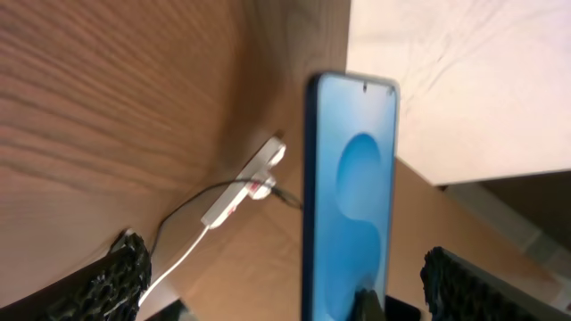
What left/right and up/down correction puts the phone located at (351, 102) dead ahead of the jaws? I need it in millimeters. Answer in JSON. Count right and up as positive.

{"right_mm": 29, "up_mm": 39}

Range to the phone located at (351, 102)? I need it in millimeters. Answer in JSON.

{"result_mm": 129}

